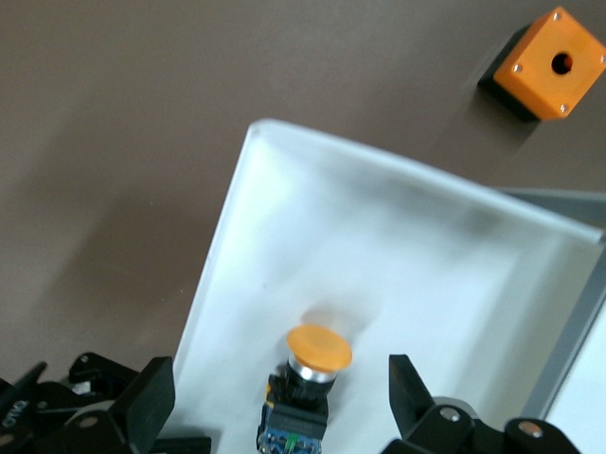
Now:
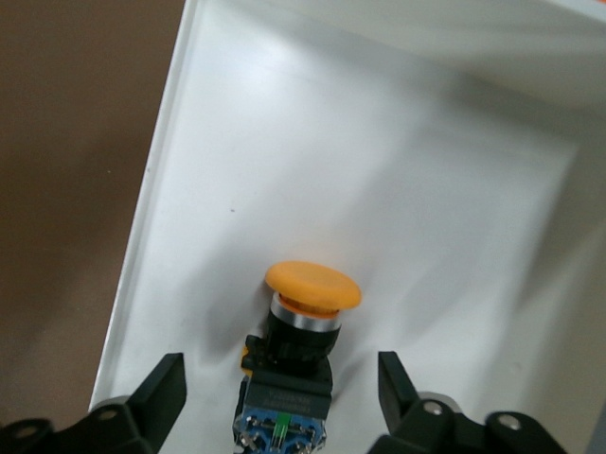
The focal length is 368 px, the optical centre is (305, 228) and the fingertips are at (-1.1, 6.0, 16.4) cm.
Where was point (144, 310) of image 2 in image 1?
[197, 351]
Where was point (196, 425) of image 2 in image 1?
[227, 433]
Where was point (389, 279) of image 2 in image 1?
[374, 339]
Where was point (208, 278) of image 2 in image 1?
[244, 332]
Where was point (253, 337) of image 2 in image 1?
[273, 376]
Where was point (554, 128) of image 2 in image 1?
[504, 238]
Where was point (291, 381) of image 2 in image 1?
[300, 413]
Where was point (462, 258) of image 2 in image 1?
[430, 325]
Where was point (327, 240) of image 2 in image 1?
[330, 310]
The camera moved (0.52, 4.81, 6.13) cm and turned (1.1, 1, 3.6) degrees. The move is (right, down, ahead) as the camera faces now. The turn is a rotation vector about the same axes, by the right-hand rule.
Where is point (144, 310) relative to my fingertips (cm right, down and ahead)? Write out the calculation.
Match in image 1: (197, 351)
Lens distortion: small
Without the rotation = (197, 351) rotated by (-1.1, -1, -3.6) degrees = (198, 366)
Shift in y = 366 - 310 = 56 px
Pixels from centre = 366 - 228 = 138 px
Depth = (focal length × move down - pixels from centre × move ahead) / shift = (368 × 4.81 - 138 × 6.13) / 56 = (1770.08 - 845.94) / 56 = 924.14 / 56 = 16.5 cm
Right of the camera = (x - centre x) × depth / focal length = (144 - 305) × 16.5 / 368 = -7.2 cm
Down from the camera = (y - centre y) × depth / focal length = (310 - 228) × 16.5 / 368 = 3.7 cm
From the fingertips = (right, down, depth) - fingertips = (-7.2, 3.7, 16.5) - (-1.1, 6.0, 16.4) = (-6.1, -2.3, 0.1) cm
Between the fingers? no
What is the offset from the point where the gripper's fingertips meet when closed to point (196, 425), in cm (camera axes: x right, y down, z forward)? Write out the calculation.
Match in image 1: (227, 433)
Lens distortion: small
Without the rotation = (227, 433) rotated by (-1.1, -1, -3.6) degrees = (233, 448)
Shift in x = 233 - 196 = 37 px
Pixels from centre = 233 - 305 = -72 px
Depth = (focal length × move right - pixels from centre × move ahead) / shift = (368 × 0.52 - (-72) × 6.13) / 37 = (191.36 - (-441.36)) / 37 = 632.72 / 37 = 17.1 cm
Right of the camera ≈ -5.1 cm
Down from the camera ≈ 9.3 cm
From the fingertips = (right, down, depth) - fingertips = (-5.1, 9.3, 17.1) - (-1.1, 6.0, 16.4) = (-4.0, 3.3, 0.7) cm
Between the fingers? no
